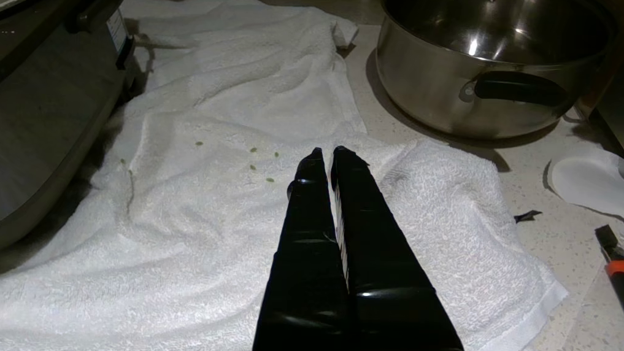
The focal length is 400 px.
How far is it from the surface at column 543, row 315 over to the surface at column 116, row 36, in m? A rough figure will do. roughly 0.47 m
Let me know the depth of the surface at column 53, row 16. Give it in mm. 314 mm, roughly.
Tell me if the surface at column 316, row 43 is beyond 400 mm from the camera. yes
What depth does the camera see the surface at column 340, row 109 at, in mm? About 489 mm from the camera.
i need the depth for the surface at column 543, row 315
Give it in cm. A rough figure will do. Around 29 cm.
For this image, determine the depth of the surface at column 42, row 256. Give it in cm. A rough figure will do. I'd say 34 cm.
